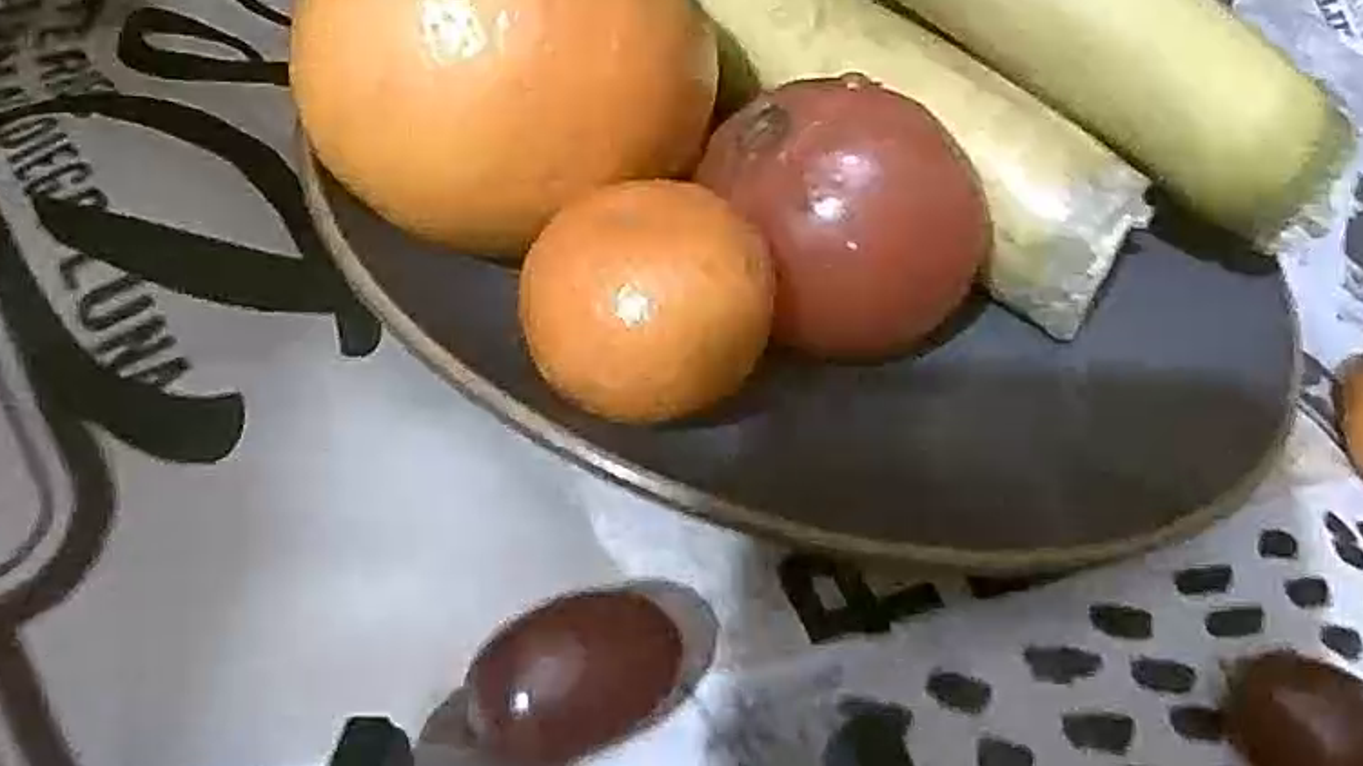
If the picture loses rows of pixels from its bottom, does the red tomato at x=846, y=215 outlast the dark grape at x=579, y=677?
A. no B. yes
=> B. yes
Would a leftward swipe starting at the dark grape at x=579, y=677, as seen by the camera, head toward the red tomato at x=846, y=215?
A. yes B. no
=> B. no
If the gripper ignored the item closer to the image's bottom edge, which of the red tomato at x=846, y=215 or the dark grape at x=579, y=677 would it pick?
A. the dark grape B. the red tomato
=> B. the red tomato
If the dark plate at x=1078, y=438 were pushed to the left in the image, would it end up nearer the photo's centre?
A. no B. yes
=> B. yes
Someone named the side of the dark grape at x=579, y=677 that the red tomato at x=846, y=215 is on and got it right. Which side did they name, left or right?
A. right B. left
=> A. right
